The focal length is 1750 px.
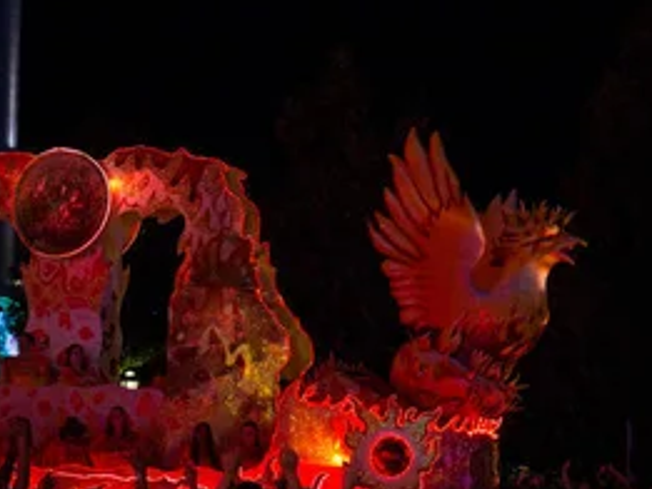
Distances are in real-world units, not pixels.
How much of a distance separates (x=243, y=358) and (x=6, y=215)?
3500 mm

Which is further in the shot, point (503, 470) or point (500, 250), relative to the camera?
point (503, 470)

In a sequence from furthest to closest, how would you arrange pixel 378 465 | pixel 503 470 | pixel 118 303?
pixel 503 470 → pixel 118 303 → pixel 378 465

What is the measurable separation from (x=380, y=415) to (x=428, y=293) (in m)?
1.56

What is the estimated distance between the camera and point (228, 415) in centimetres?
1843

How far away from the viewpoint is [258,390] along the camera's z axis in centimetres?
1867

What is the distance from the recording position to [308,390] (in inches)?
704

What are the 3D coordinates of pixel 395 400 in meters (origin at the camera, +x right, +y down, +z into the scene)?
(0.70, 1.57, 17.54)

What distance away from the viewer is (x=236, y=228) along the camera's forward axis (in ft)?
62.3

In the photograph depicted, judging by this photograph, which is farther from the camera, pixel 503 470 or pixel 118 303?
pixel 503 470

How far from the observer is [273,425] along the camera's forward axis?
1856cm

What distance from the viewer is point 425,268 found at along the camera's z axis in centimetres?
1829

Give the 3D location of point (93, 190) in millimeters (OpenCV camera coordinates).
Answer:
(-2547, -585, 19573)

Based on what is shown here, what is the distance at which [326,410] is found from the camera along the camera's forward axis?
17.7m

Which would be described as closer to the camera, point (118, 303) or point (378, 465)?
point (378, 465)

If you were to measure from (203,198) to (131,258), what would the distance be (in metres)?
22.7

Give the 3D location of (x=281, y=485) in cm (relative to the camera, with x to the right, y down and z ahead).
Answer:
(-38, 205, 1490)

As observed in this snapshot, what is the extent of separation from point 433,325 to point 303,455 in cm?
195

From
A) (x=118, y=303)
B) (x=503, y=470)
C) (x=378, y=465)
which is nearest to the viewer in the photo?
(x=378, y=465)

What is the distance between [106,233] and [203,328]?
71.9 inches

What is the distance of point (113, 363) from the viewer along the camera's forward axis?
66.2 feet

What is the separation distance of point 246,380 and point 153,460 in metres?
1.28

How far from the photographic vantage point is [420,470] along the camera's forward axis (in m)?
17.0
